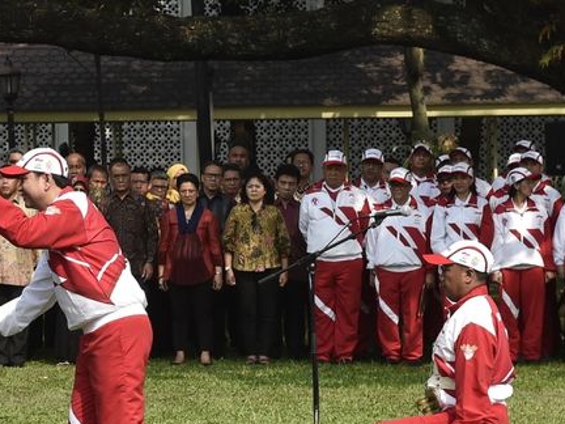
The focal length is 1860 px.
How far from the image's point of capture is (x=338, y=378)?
17.2 metres

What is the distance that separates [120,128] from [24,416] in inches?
872

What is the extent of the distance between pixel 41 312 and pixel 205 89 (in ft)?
47.4

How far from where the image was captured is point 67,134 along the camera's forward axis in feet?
129

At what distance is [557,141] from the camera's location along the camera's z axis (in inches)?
769

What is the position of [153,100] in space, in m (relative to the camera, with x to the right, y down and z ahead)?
(-2.39, -2.07, 34.47)

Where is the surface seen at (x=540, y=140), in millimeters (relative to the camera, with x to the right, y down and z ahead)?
(5229, -1442, 38007)

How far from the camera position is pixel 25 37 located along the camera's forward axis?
20.1m

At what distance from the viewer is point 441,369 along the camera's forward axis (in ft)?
31.4

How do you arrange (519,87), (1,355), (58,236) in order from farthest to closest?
(519,87), (1,355), (58,236)

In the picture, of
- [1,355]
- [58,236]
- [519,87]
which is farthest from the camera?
[519,87]

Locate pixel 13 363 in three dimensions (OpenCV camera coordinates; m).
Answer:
(-2.68, 1.51, 18.44)

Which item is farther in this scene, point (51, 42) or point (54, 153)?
point (51, 42)

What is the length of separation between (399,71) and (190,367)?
57.2 ft

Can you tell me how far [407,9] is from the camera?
65.8ft

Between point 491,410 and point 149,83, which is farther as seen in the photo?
point 149,83

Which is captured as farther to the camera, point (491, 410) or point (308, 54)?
point (308, 54)

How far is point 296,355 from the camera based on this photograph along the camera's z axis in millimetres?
19048

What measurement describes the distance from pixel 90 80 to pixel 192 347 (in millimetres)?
16250

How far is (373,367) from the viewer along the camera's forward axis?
60.0 ft

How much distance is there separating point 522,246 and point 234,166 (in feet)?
10.4

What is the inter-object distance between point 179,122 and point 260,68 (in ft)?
13.1

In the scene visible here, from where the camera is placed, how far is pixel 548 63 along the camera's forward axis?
2003cm
